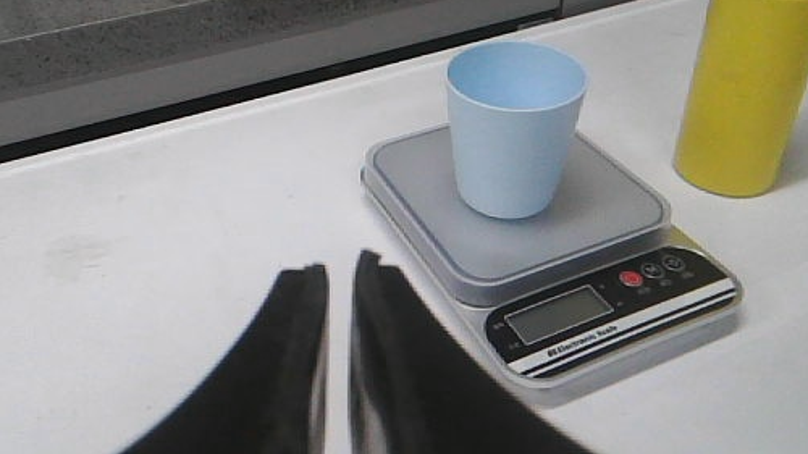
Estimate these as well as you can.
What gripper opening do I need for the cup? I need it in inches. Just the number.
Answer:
2.6
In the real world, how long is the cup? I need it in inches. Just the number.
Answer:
4.0
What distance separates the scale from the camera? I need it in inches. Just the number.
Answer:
16.8
